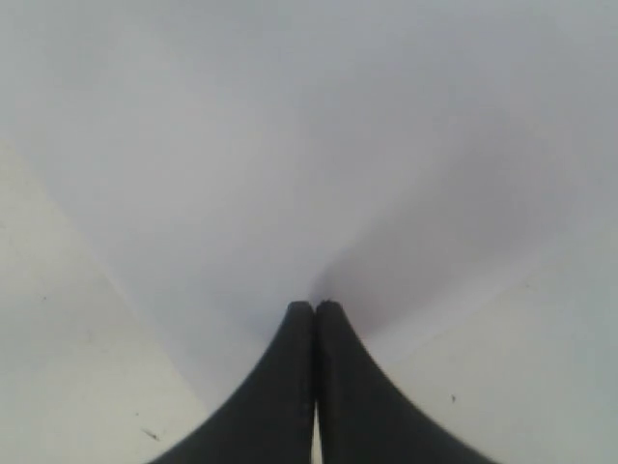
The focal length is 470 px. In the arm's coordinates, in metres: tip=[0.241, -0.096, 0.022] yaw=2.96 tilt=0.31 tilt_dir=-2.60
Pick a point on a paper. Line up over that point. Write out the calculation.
Paper: pixel (380, 157)
Going straight down, the gripper lands at: (305, 323)
Gap right in the image ≈ 0.021 m
Gap up in the image ≈ 0.045 m
Image right, in the arm's axes = (cos(yaw), sin(yaw)) = (cos(2.96), sin(2.96)) = (-0.984, 0.181)
Image up, in the arm's axes = (-sin(yaw), cos(yaw)) = (-0.181, -0.984)
Move = gap right * image right + gap up * image up = 0.021 * (-0.984, 0.181) + 0.045 * (-0.181, -0.984) = (-0.029, -0.040) m
New position = tip + move = (0.241, -0.096) + (-0.029, -0.040) = (0.212, -0.136) m
Distance to move = sqrt((-0.029)^2 + (-0.040)^2) = 0.049 m
Lined up already (within 0.02 m)? 0.049 >= 0.02, so no
